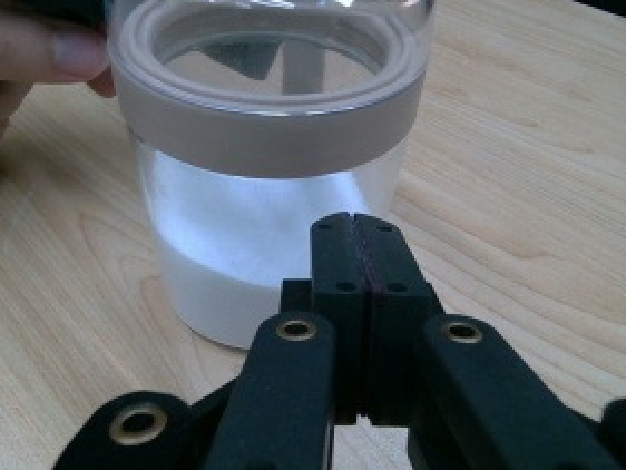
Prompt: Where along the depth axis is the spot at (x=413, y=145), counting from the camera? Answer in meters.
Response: 0.254 m

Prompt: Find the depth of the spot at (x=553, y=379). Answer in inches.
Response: 6.4 in

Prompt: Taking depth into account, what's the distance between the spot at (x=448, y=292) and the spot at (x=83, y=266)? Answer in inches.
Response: 5.5 in

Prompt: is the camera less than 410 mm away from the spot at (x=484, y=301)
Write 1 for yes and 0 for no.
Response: 1

